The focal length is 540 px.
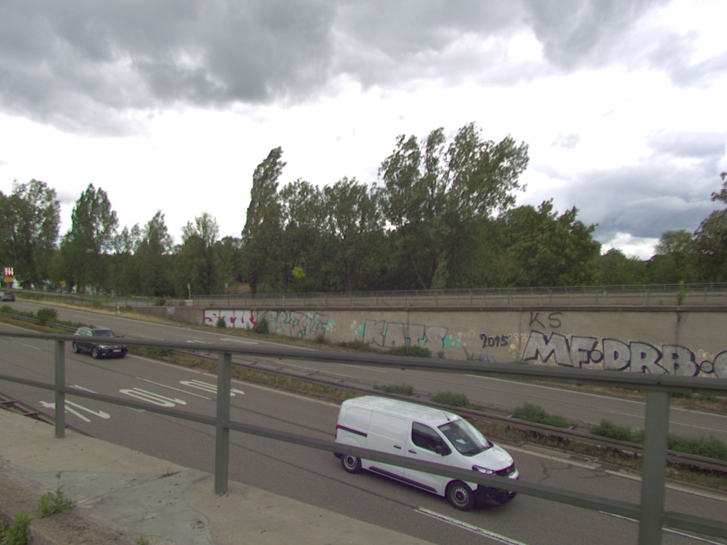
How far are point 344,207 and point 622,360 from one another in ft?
84.5

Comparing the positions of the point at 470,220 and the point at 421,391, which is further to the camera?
the point at 470,220

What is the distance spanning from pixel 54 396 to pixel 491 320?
83.1 feet

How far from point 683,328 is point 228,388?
23290mm

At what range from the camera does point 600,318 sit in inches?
1251

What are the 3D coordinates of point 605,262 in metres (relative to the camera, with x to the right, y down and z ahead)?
(20.03, -0.77, 47.62)

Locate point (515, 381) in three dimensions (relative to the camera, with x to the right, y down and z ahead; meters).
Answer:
(8.53, 6.03, 31.60)

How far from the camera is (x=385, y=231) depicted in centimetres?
5368

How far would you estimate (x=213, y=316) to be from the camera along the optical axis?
52.6 metres

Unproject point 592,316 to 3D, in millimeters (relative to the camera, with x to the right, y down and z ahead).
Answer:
(12851, 2449, 32058)

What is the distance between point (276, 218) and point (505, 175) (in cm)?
2317

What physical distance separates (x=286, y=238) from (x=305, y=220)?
3.32 meters

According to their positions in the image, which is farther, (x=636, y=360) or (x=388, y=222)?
(x=388, y=222)

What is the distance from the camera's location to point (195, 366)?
29.8 m

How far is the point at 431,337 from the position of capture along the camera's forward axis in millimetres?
37846

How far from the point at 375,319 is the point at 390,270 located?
67.1ft

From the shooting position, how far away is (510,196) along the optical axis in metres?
58.4

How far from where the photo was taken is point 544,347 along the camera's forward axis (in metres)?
33.5

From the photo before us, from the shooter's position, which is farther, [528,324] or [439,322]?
[439,322]

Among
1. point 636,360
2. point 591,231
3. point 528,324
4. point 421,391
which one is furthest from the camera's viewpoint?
point 591,231

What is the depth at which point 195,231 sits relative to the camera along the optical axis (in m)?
75.8

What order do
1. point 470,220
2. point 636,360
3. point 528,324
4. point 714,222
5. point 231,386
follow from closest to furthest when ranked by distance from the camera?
point 231,386
point 636,360
point 528,324
point 714,222
point 470,220

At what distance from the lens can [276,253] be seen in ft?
180
